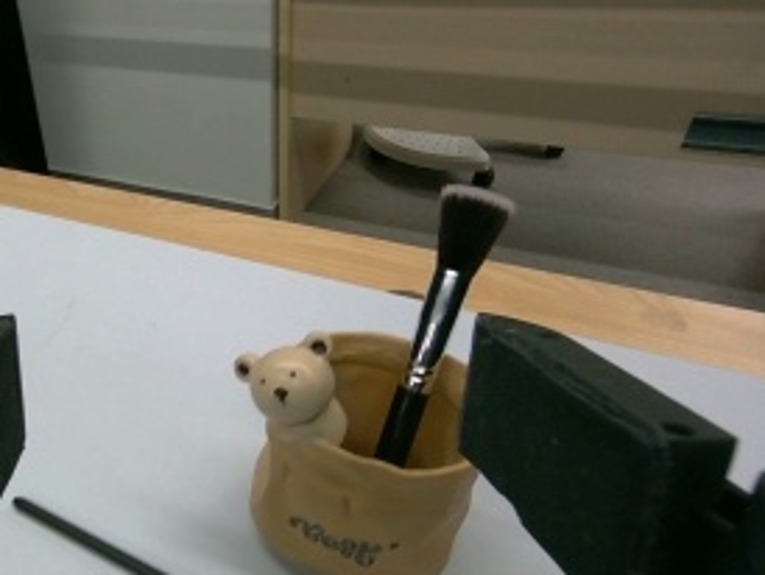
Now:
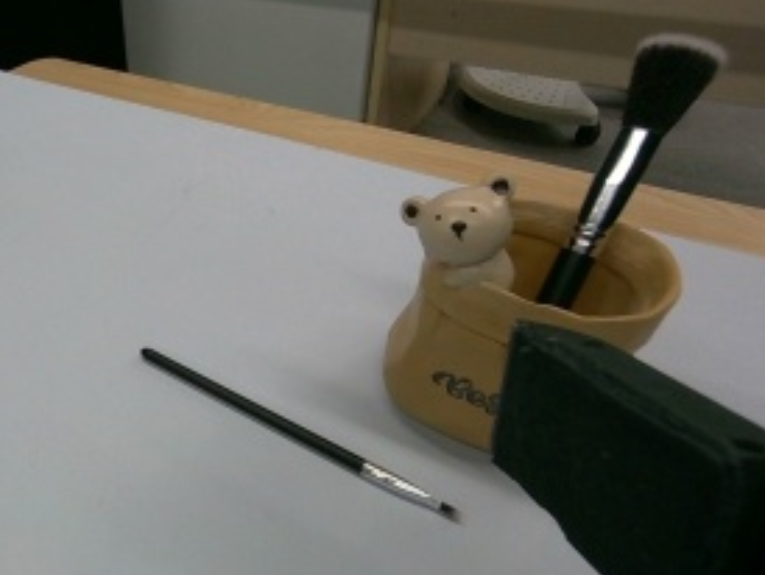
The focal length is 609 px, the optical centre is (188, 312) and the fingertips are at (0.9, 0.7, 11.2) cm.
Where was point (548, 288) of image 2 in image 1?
[388, 430]
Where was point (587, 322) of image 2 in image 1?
[410, 477]
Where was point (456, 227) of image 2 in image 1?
[279, 393]
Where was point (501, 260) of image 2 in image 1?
[331, 414]
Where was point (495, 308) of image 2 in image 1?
[328, 463]
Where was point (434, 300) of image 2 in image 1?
[278, 451]
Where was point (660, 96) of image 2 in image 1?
[463, 245]
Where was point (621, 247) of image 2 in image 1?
[450, 379]
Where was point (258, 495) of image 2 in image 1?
out of view
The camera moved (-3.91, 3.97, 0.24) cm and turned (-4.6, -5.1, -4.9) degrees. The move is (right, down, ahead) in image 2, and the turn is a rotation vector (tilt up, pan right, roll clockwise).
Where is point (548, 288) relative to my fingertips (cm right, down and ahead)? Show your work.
In image 1: (388, 430)
Lens distortion: small
Without the rotation = (388, 430) rotated by (4.6, 5.1, 4.9) degrees = (438, 402)
Disparity in y = 402 − 288 = 114 px
Pixels from centre = 402 − 312 = 90 px
Depth = (focal length × move down − pixels from centre × move ahead) / disparity = (609 × 3.97 − 90 × 0.24) / 114 = (2417.73 − 21.6) / 114 = 2396.13 / 114 = 21.0 cm
Right of the camera = (x − centre x) × depth / focal length = (548 − 188) × 21.0 / 609 = 12.4 cm
Down from the camera = (y − centre y) × depth / focal length = (288 − 312) × 21.0 / 609 = -0.8 cm
Offset = (right, down, depth) − fingertips = (12.4, -0.8, 21.0) − (0.9, 0.7, 11.2) = (11.5, -1.5, 9.8) cm
Would closing now pinch that exact spot? no
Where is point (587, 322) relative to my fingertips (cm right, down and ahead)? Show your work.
In image 1: (410, 477)
Lens distortion: small
Without the rotation = (410, 477) rotated by (4.6, 5.1, 4.9) degrees = (455, 451)
Disparity in x = 455 − 587 = -132 px
Pixels from centre = 455 − 188 = 267 px
Depth = (focal length × move right − pixels from centre × move ahead) / disparity = (609 × (-3.91) − 267 × 0.24) / (-132) = (-2381.19 − 64.08) / (-132) = -2445.27 / (-132) = 18.5 cm
Right of the camera ≈ 12.3 cm
Down from the camera ≈ 0.3 cm
Offset = (right, down, depth) − fingertips = (12.3, 0.3, 18.5) − (0.9, 0.7, 11.2) = (11.4, -0.4, 7.3) cm
Would closing now pinch that exact spot? no
